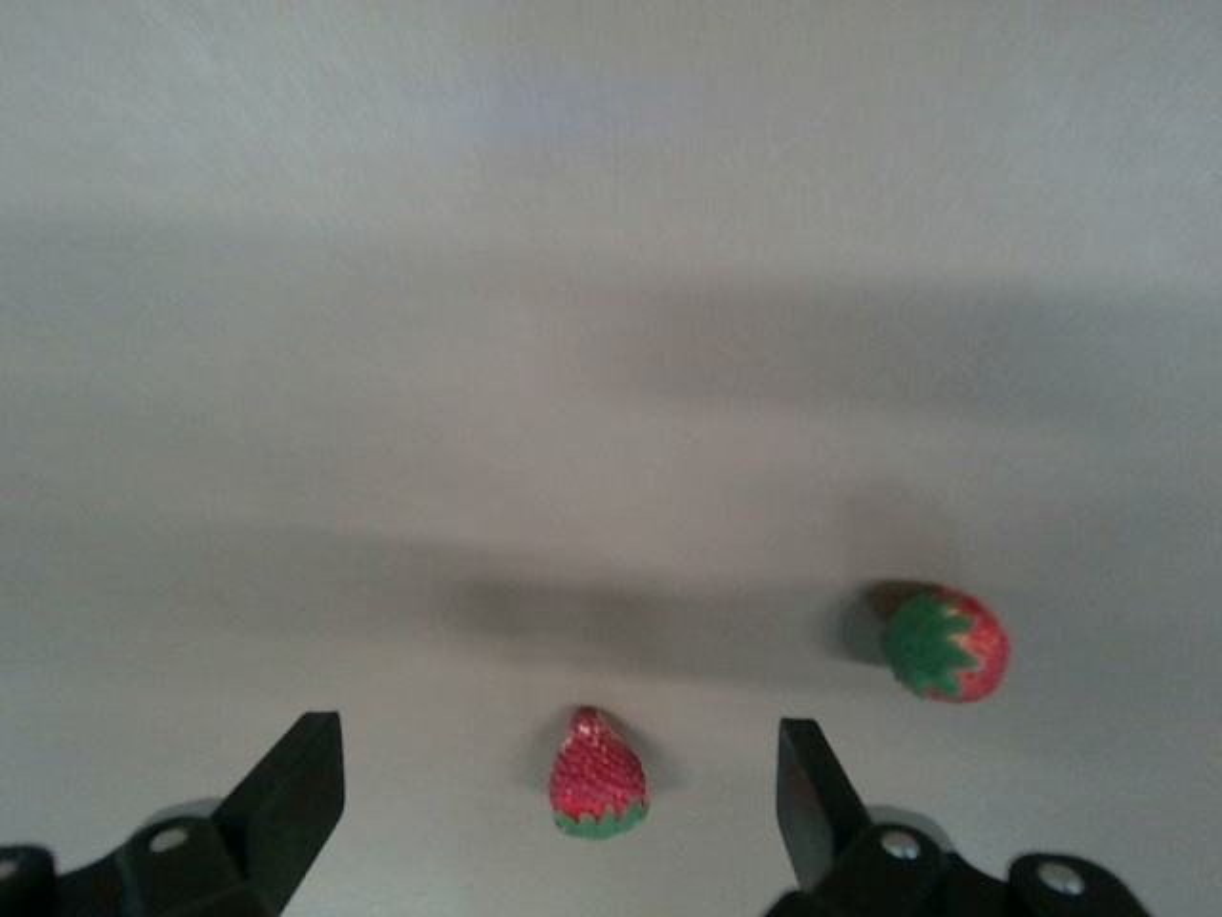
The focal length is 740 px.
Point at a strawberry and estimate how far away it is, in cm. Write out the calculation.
Position in the image: (600, 797)
Endpoints: (552, 772), (642, 772)
Span in pixels = 642 - 552 = 90 px
Physical span ~ 2.8 cm
Depth = focal length * physical span / span in pixels = 740 * 2.8 / 90 = 23.0 cm
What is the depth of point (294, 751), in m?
0.130
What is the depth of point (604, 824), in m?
0.220
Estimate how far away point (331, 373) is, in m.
0.201
